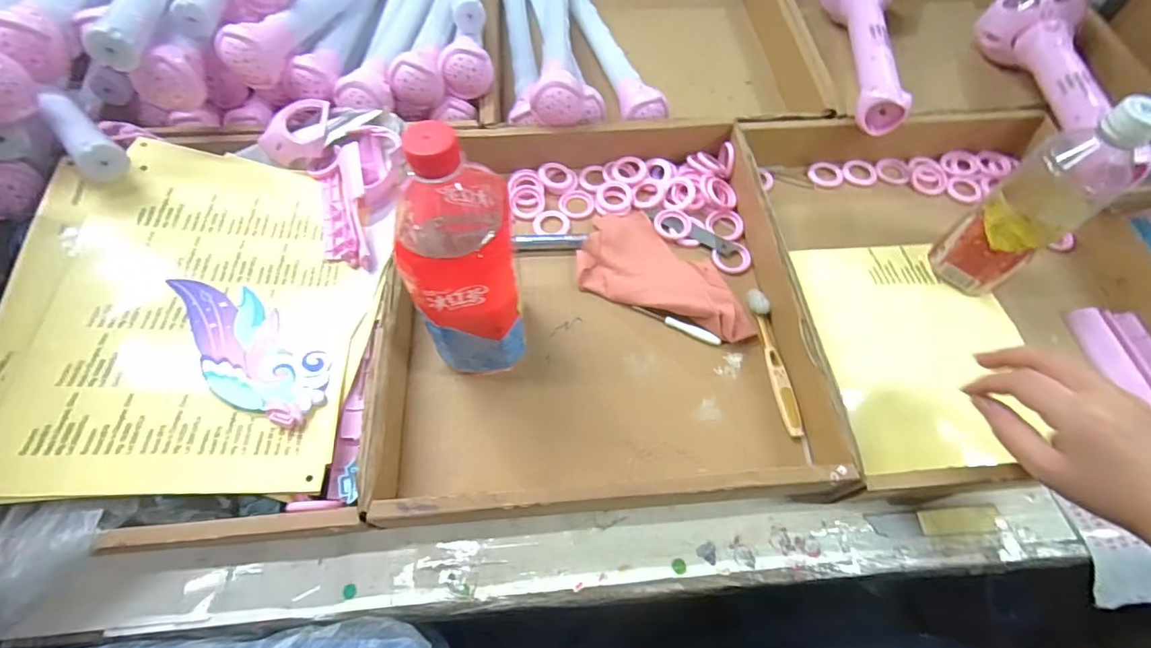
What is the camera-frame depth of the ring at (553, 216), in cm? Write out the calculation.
Edge pixels: (531, 223), (571, 223)
Actual span parallel to the image plane ≈ 4.1 cm
Span in pixels = 571 − 531 = 40 px
Focal length ≈ 510 px
Distance = focal length × actual span ÷ span in pixels = 510 × 4.1 ÷ 40 = 52.3 cm
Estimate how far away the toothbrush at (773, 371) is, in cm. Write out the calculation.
Edge pixels: (754, 288), (798, 438)
Actual span parallel to the image plane ≈ 13.8 cm
Span in pixels = √((798 − 754)² + (438 − 288)²) = 156 px
Distance = focal length × actual span ÷ span in pixels = 510 × 13.8 ÷ 156 = 45.1 cm
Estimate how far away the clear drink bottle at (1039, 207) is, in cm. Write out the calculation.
Edge pixels: (932, 272), (1150, 107)
Actual span parallel to the image plane ≈ 22.8 cm
Span in pixels = √((1150 − 932)² + (272 − 107)²) = 273 px
Distance = focal length × actual span ÷ span in pixels = 510 × 22.8 ÷ 273 = 42.6 cm
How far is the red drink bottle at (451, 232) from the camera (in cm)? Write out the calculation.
Edge pixels: (439, 121), (468, 372)
Actual span parallel to the image plane ≈ 18.0 cm
Span in pixels = √((468 − 439)² + (372 − 121)²) = 253 px
Distance = focal length × actual span ÷ span in pixels = 510 × 18.0 ÷ 253 = 36.3 cm
